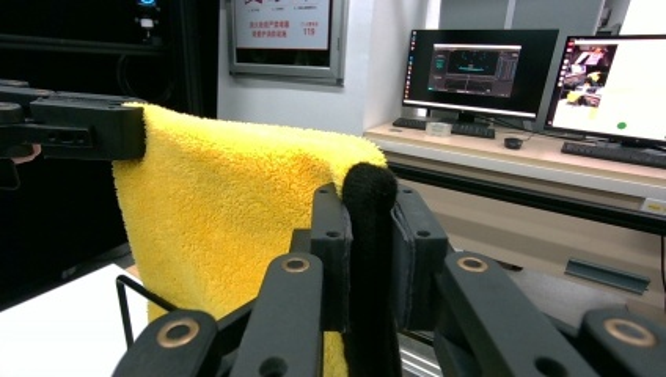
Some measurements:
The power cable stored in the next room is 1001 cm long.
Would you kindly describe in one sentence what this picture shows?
A dark robotic gripper is holding a fuzzy cloth in an indoor workspace, with computer screens and keyboards on a desk in the background.
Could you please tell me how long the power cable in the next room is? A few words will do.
It is 1001 cm long.
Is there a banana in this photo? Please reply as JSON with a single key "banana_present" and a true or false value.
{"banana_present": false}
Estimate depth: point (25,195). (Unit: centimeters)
128.4 centimeters
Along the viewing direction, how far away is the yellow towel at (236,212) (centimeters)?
13.9 centimeters
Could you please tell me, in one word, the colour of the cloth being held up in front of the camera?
Yellow
